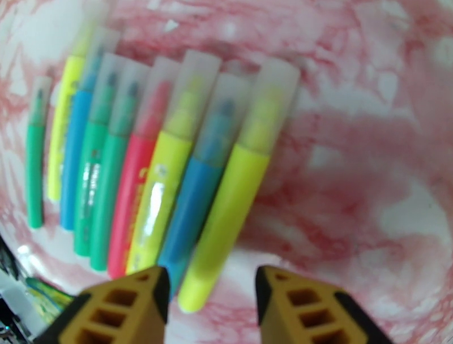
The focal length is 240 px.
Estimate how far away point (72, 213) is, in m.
0.127
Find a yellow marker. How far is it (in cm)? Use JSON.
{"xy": [74, 65], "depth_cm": 10.7}
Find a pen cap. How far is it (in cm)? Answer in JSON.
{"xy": [200, 67], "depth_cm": 9.0}
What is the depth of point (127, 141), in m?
0.107
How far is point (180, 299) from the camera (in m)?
0.112
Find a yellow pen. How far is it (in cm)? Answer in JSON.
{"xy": [274, 91], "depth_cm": 8.9}
